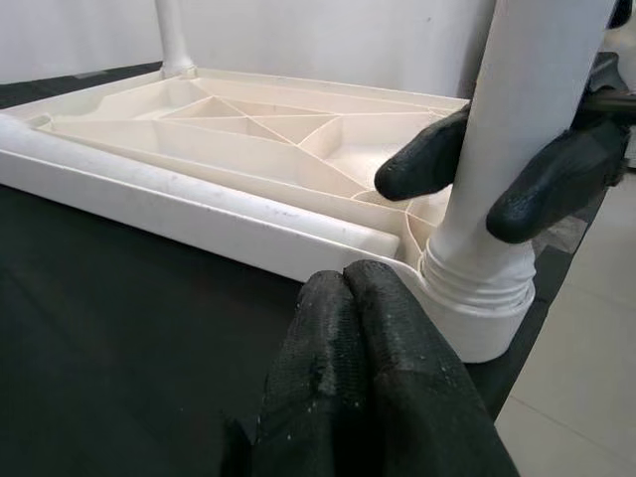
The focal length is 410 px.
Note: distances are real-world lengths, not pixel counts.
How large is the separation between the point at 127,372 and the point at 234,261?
0.276 feet

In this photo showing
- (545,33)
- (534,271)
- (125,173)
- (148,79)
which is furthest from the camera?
(148,79)

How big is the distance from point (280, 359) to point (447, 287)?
0.135 metres

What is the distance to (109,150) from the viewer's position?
0.277 metres

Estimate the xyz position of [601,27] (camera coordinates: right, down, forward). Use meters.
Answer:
(0.092, -0.069, 0.132)

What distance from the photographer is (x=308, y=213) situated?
0.221 meters

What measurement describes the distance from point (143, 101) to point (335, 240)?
0.332m

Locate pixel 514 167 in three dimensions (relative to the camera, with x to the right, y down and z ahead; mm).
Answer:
(75, -27, 156)

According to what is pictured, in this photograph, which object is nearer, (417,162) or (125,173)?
(417,162)

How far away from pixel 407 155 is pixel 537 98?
0.158 ft

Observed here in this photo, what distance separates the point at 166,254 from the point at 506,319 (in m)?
0.196

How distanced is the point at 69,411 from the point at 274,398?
0.161 metres

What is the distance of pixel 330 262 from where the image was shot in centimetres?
21.0

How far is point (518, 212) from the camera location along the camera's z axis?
12.9cm

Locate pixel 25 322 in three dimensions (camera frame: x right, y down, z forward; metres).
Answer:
(-0.157, 0.045, 0.214)

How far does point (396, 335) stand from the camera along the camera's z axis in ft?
0.213

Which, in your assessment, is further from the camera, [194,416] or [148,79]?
[148,79]

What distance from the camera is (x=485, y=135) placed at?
0.513ft

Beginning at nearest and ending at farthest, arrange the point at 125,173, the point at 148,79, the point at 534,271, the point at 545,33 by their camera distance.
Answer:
the point at 545,33
the point at 534,271
the point at 125,173
the point at 148,79

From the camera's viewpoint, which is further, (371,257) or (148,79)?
(148,79)

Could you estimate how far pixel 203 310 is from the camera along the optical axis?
22.3cm

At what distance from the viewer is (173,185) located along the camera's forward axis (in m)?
0.245

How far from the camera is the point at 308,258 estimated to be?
0.216m
